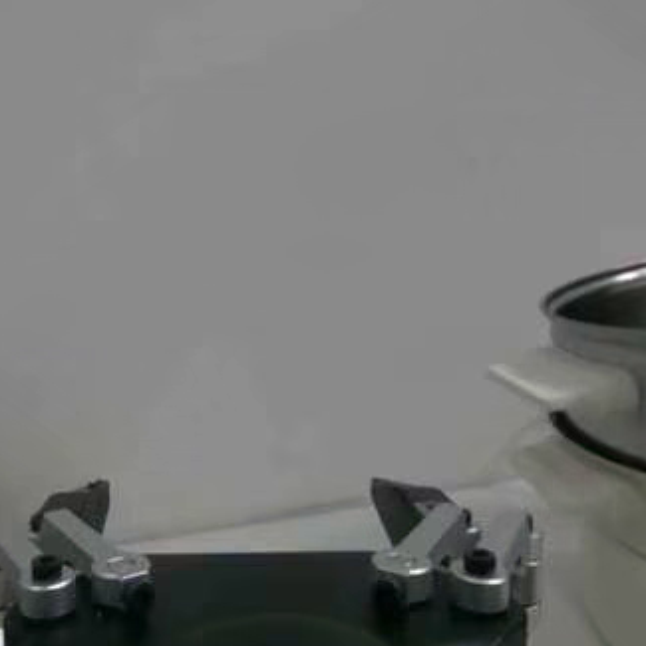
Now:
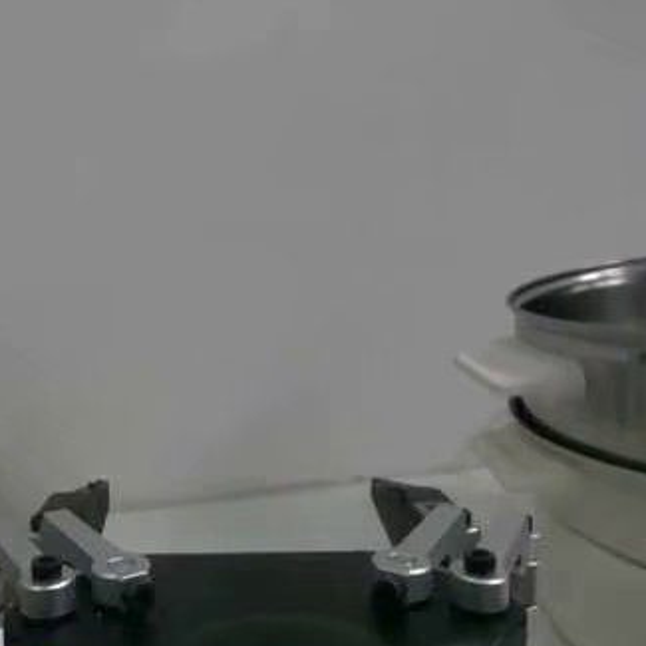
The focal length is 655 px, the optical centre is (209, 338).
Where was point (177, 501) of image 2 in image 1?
[200, 529]
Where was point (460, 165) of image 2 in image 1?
[474, 171]
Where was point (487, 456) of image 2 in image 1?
[528, 470]
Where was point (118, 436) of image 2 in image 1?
[136, 464]
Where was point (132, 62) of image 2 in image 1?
[134, 82]
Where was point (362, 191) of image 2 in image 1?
[375, 202]
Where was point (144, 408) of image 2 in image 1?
[161, 434]
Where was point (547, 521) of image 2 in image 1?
[598, 540]
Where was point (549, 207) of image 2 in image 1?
[569, 209]
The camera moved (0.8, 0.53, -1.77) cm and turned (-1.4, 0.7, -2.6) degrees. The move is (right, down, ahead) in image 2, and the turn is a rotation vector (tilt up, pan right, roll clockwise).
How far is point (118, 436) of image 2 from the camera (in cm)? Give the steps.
Same point in image 1: (136, 464)
Lens distortion: small
Corrected for the turn = (136, 464) rotated by (1.4, -0.7, 2.6) degrees = (123, 444)
Disparity in y = 444 - 436 = 8 px, too small to triangulate
Estimated depth ≈ 72.0 cm
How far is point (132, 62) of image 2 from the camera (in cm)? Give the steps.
Same point in image 1: (134, 82)
Lens distortion: small
Corrected for the turn = (134, 82) rotated by (1.4, -0.7, 2.6) degrees = (137, 60)
Disparity in x = 137 - 132 = 5 px, too small to triangulate
Estimated depth ≈ 64.3 cm
